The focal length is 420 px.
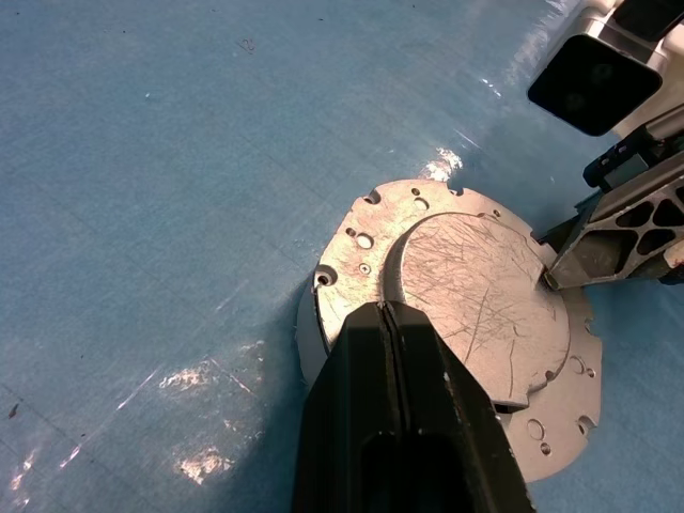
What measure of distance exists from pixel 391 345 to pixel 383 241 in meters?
0.04

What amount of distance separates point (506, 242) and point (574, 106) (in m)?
0.08

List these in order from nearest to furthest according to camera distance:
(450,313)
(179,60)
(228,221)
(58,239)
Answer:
(450,313) < (58,239) < (228,221) < (179,60)

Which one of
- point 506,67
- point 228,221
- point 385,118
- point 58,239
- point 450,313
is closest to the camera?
point 450,313

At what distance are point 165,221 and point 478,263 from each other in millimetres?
103

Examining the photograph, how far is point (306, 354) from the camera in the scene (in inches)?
4.43

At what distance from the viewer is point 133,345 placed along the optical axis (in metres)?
0.12

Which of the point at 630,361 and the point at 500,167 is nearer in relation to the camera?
the point at 630,361

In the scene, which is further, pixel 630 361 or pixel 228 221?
pixel 630 361

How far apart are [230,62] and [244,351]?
13.3cm

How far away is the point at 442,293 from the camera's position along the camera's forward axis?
4.20 inches

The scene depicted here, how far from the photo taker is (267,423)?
0.12 meters

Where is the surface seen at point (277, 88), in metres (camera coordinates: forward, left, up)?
(0.192, 0.030, 0.079)

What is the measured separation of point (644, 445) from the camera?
0.542 feet

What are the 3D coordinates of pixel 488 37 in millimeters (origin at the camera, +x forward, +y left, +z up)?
(288, -101, 154)

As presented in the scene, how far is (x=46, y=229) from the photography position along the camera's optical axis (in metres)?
0.13

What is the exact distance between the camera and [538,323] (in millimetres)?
114

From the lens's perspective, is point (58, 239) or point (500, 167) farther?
point (500, 167)

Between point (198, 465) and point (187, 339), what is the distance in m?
0.04

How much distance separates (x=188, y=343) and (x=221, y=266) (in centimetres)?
2.8

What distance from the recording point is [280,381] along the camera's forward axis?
0.13 meters

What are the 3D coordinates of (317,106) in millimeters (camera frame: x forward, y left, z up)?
(197, 12, 72)

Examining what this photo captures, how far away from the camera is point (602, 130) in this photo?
16.6cm
